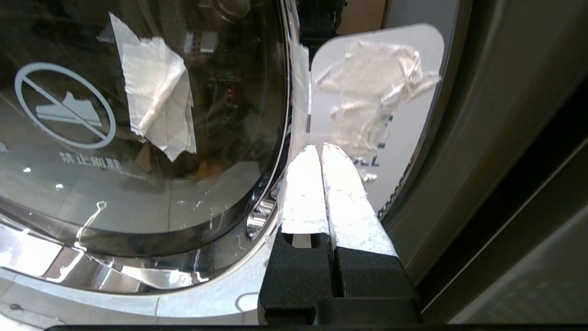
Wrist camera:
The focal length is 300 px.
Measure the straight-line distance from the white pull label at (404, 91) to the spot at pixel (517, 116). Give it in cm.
8.0 centimeters.
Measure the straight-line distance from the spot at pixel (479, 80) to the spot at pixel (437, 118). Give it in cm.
2.7 centimeters.
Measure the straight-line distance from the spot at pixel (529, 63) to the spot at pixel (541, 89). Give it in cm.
2.3 centimeters.
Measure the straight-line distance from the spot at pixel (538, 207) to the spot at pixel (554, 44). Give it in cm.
11.0 centimeters.
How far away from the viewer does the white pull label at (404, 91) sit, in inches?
6.0 inches.
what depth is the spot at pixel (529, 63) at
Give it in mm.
150 millimeters.
